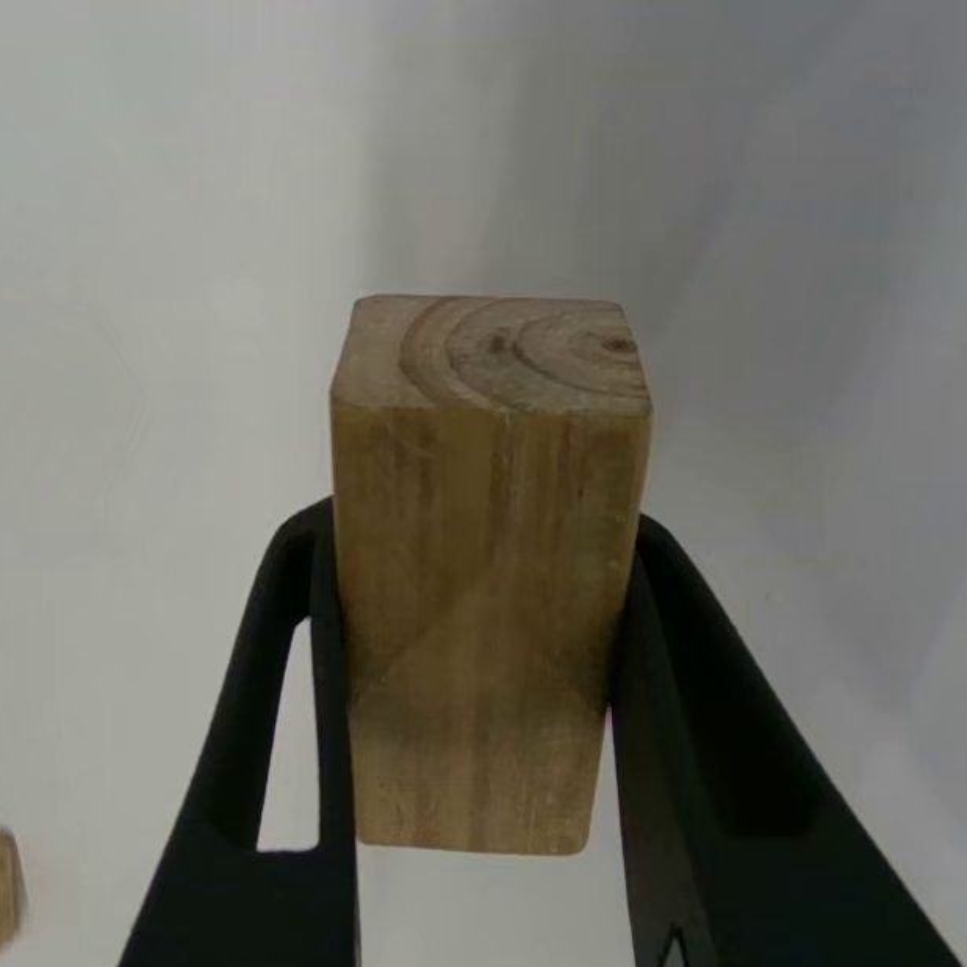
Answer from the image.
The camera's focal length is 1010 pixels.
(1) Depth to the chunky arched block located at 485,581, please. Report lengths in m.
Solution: 0.101
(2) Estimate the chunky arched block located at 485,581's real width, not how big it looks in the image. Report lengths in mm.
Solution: 29
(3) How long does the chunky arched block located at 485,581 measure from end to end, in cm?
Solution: 6.4
